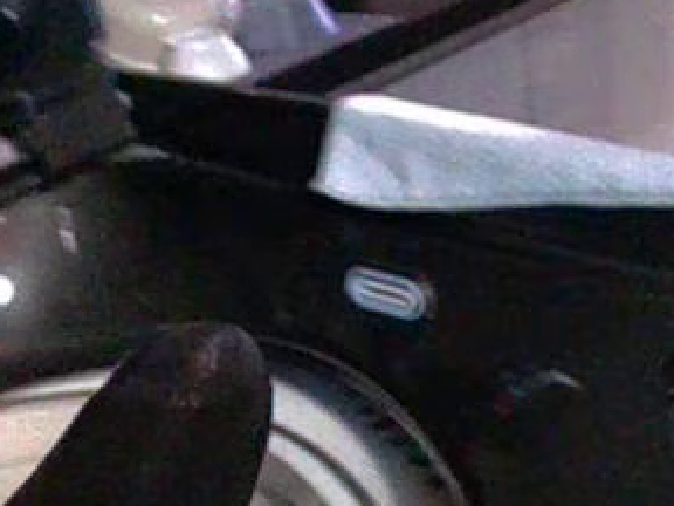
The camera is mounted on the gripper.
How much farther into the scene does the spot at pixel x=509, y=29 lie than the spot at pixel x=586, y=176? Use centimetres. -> 65.9 centimetres more distance.
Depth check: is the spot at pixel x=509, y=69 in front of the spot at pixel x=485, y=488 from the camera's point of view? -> No.
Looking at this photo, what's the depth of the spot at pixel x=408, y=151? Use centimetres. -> Estimated at 36.7 centimetres.
